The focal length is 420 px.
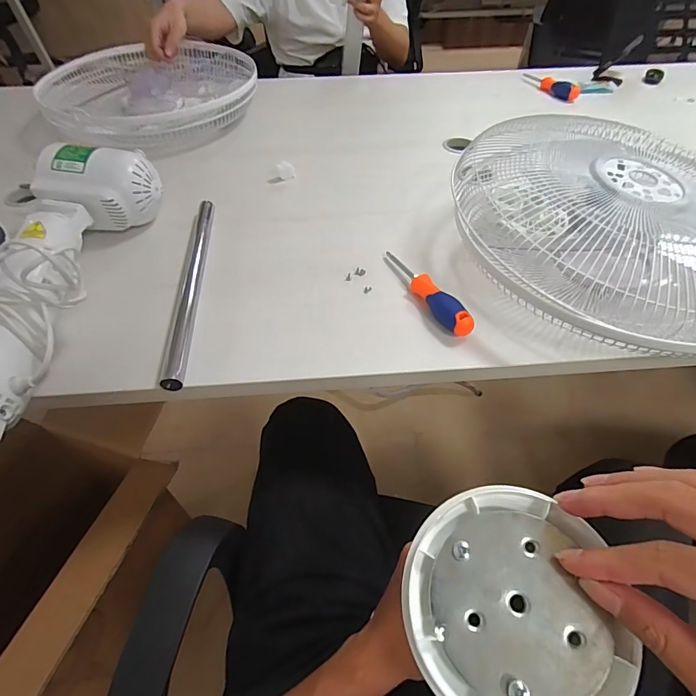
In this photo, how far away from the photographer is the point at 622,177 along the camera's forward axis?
0.524 metres

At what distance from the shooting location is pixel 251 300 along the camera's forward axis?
56.4 cm

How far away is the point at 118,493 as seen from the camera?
658 millimetres

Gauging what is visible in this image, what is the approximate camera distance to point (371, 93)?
1178mm

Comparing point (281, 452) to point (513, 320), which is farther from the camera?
point (281, 452)

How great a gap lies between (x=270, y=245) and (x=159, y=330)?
0.667 ft

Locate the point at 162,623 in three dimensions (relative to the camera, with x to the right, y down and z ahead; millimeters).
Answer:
(-171, 254, 392)

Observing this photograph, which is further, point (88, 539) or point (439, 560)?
point (88, 539)

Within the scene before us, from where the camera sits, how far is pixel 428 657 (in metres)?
0.198

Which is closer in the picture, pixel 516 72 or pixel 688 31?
pixel 516 72

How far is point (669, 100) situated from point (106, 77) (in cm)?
136.1

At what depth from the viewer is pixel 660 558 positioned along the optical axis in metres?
0.169

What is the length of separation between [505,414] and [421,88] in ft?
3.301

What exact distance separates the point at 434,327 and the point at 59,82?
1.023 metres

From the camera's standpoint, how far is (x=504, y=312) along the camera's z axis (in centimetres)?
54.8

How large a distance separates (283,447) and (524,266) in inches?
16.31

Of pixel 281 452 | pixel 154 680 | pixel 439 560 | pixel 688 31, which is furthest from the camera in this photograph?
pixel 688 31

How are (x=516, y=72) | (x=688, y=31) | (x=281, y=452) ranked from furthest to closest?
(x=688, y=31) > (x=516, y=72) > (x=281, y=452)

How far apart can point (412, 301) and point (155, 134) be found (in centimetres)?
67.3

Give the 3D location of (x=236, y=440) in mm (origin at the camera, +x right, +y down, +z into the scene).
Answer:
(-328, 274, 1252)

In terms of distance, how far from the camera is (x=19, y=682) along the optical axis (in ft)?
1.589

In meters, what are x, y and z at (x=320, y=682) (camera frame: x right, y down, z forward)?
(-0.021, 0.252, 0.320)

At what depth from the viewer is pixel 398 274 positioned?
0.598m
